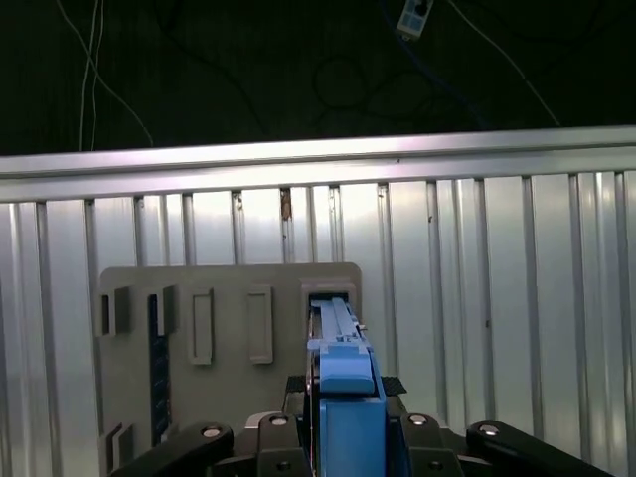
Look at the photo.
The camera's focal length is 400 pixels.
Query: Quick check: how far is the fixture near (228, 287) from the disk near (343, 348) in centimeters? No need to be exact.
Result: 19 centimetres
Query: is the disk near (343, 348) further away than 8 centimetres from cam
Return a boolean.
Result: True
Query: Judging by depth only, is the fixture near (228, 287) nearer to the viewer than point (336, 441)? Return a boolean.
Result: False
